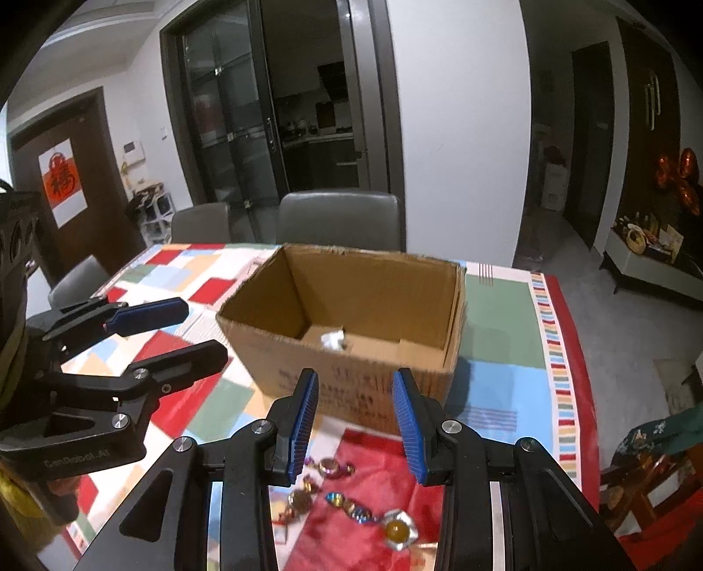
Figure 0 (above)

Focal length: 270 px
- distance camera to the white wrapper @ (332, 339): 37.8 cm.
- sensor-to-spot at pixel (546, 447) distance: 23.1 cm.
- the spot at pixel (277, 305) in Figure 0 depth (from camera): 35.8 cm.
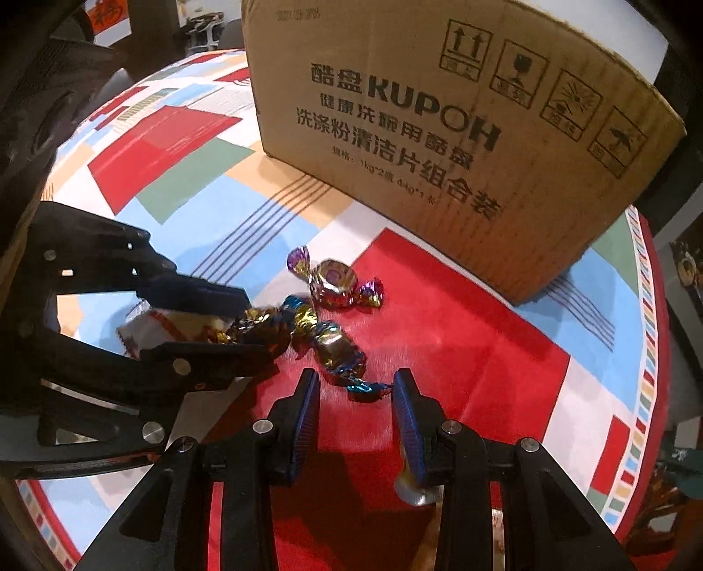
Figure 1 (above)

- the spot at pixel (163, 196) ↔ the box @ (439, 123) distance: 22.2 cm.
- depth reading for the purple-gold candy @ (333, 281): 13.6 cm.
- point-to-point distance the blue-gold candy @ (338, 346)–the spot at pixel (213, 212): 13.9 cm.
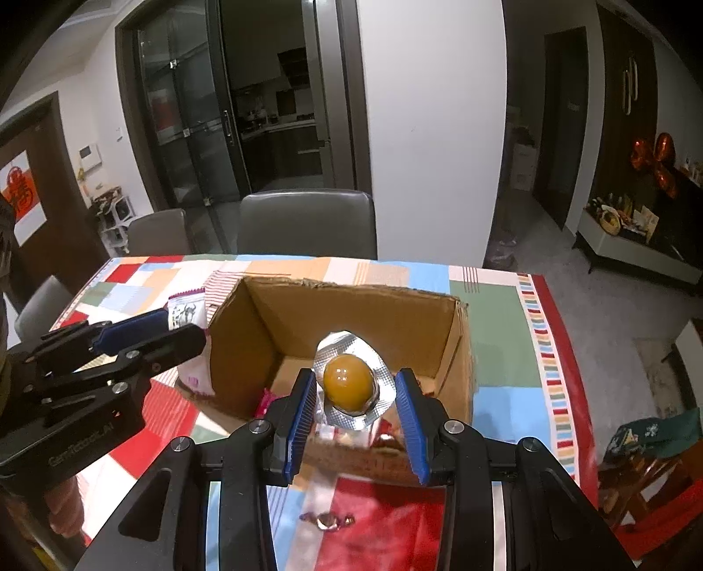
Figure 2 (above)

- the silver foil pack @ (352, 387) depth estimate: 11.2 cm.
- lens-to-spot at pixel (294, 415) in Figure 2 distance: 8.8 cm.
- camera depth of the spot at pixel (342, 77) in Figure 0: 251.7 cm.
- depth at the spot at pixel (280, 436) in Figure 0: 7.5 cm.
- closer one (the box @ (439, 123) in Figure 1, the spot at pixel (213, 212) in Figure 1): The box @ (439, 123) in Figure 1.
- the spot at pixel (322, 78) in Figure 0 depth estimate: 257.8 cm.
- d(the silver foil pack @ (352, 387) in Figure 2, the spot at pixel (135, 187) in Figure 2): 219.3 cm.
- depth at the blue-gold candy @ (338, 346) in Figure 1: 12.2 cm.
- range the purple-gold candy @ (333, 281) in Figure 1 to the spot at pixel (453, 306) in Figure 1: 7.1 cm.
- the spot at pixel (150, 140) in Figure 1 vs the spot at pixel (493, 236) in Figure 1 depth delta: 10.3 cm.
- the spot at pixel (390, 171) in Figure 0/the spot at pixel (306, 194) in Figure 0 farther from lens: The spot at pixel (390, 171) in Figure 0.
